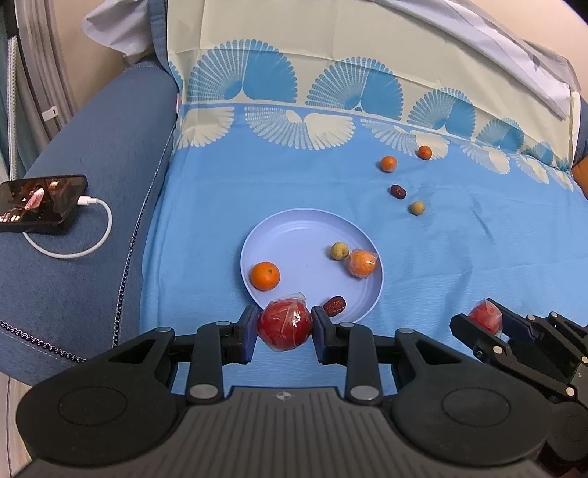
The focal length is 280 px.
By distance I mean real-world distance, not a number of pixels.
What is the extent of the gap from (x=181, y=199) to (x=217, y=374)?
0.42 m

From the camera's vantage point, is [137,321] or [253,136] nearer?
[137,321]

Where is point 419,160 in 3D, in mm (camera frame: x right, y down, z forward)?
(323, -206, 585)

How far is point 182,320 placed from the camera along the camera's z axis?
317mm

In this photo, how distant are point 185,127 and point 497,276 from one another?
2.418 feet

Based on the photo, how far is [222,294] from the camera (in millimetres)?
349

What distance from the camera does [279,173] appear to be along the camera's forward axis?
1.674 ft

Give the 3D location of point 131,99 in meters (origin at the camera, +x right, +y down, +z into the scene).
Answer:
(-0.286, -0.270, 0.395)

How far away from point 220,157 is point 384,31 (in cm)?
51.8

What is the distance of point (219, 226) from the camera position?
0.42 metres

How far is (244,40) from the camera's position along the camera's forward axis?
0.49 metres

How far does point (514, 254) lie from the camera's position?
0.44 m

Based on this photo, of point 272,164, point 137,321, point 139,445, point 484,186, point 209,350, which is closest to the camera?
point 139,445

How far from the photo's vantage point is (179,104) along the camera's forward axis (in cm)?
54.2

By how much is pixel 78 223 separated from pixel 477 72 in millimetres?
993

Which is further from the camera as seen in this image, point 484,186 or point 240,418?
point 484,186

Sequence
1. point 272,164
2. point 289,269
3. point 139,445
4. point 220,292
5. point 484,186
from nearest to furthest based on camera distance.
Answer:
1. point 139,445
2. point 220,292
3. point 289,269
4. point 272,164
5. point 484,186

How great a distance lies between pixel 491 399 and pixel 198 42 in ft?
2.30

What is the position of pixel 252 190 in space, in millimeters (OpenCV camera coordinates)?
(-60, -98, 476)

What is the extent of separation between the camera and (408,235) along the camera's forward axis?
0.44 meters

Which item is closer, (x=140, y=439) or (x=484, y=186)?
(x=140, y=439)

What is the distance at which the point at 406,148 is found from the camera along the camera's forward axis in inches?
23.99

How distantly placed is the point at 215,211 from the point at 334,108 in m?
0.43
